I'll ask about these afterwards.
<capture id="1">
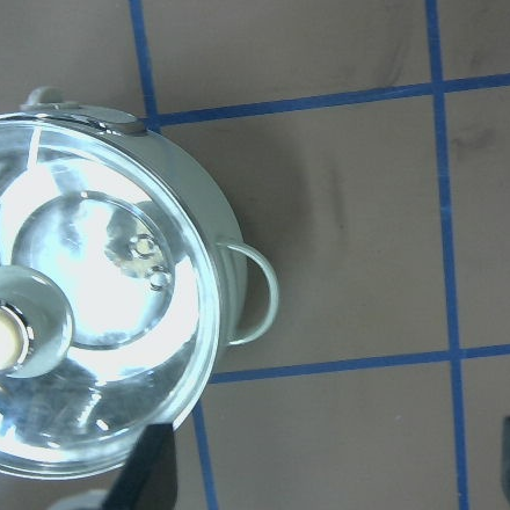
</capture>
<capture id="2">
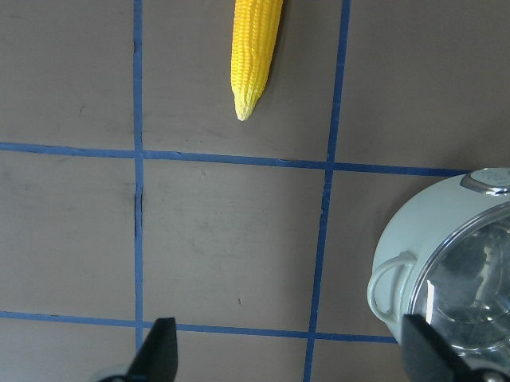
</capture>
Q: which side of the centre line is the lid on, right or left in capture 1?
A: left
